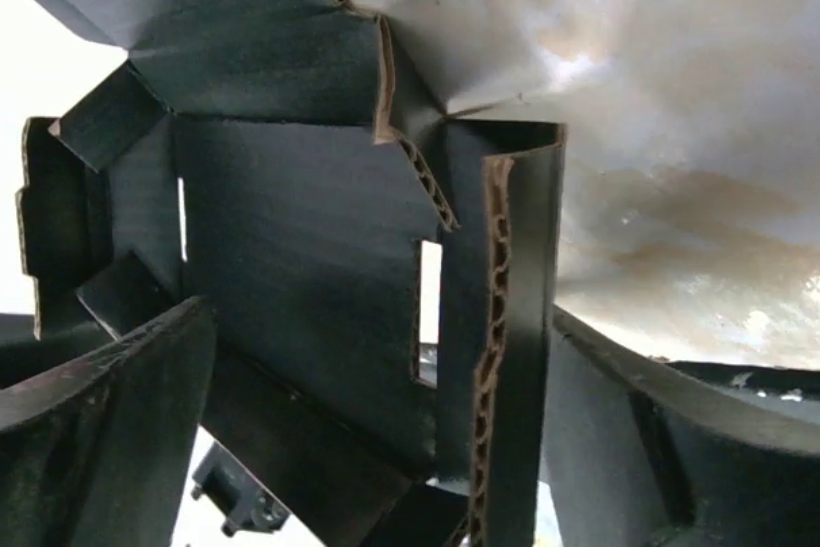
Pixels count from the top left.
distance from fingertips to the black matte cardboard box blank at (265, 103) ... 56 millimeters.
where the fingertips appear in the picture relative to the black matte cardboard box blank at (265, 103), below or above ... Below.
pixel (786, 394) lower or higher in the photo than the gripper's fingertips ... Lower.
